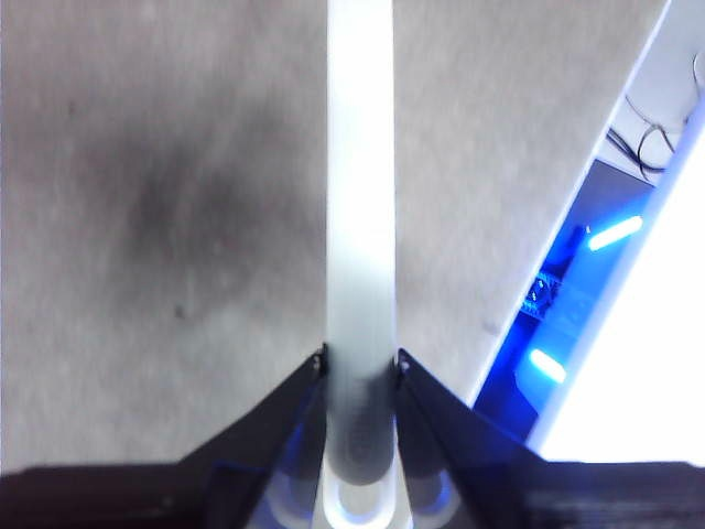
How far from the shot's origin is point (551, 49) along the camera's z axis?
25.3cm

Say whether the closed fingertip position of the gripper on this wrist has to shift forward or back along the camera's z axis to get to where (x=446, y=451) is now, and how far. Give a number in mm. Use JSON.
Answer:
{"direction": "back", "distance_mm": 51}

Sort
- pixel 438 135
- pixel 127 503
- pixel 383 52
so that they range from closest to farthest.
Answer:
pixel 127 503 < pixel 383 52 < pixel 438 135

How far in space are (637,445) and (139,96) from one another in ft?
1.051

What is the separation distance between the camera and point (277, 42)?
264mm

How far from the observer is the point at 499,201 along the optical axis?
25.1cm

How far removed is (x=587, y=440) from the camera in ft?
0.851

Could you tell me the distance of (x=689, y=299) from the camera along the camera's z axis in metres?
0.259

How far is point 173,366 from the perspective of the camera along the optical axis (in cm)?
25.6

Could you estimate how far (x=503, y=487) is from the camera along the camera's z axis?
5.8 cm

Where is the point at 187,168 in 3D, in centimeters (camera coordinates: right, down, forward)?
(-9.1, -5.1, 26.4)

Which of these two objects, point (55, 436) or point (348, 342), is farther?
point (55, 436)

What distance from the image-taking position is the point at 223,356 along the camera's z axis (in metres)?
0.255

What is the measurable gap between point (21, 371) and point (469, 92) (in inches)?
10.76

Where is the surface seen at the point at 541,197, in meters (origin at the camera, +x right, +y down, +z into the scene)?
(0.090, -0.034, 0.250)

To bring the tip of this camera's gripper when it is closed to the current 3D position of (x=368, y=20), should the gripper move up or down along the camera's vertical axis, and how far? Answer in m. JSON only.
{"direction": "up", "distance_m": 0.085}

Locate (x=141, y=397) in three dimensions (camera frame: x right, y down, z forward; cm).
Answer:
(-11.2, 6.7, 25.6)

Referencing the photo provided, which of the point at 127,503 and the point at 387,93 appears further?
the point at 387,93

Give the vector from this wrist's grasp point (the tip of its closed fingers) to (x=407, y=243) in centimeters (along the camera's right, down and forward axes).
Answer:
(2.3, -3.8, 12.0)

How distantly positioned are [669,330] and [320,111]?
0.213 meters

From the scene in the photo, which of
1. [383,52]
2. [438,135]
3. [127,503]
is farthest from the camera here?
[438,135]

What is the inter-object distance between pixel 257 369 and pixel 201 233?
0.076m

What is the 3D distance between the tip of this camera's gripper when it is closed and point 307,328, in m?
0.123

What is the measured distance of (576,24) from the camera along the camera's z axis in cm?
25.3

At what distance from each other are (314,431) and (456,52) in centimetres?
21.6

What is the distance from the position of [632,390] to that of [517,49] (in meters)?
0.185

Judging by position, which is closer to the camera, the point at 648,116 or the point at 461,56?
the point at 461,56
